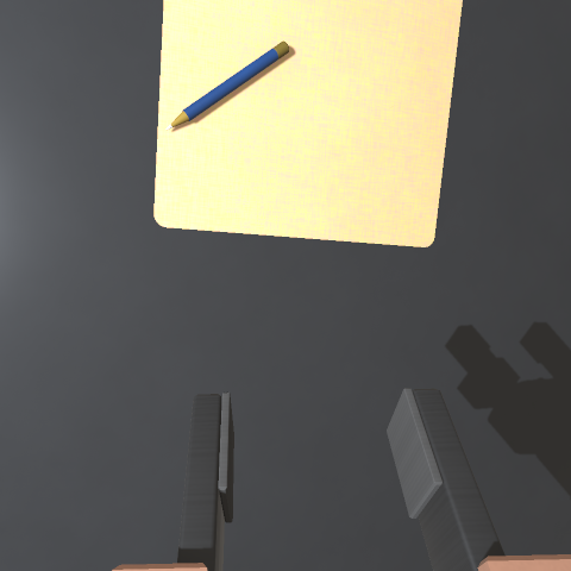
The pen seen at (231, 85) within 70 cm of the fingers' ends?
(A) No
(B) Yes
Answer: (B)
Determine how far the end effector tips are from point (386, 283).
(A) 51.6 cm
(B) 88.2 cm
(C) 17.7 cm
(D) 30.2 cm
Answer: (D)
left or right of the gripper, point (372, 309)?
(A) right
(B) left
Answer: (A)
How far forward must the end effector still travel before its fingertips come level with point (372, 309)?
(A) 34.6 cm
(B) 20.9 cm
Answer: (B)
